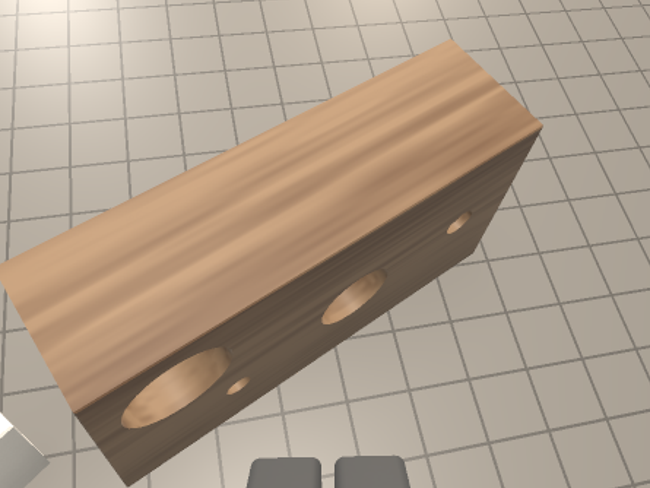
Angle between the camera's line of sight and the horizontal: 60°
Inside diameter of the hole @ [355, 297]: 3.1 centimetres
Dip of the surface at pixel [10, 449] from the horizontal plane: 90°
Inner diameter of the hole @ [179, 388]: 3.8 centimetres
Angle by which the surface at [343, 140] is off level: 0°
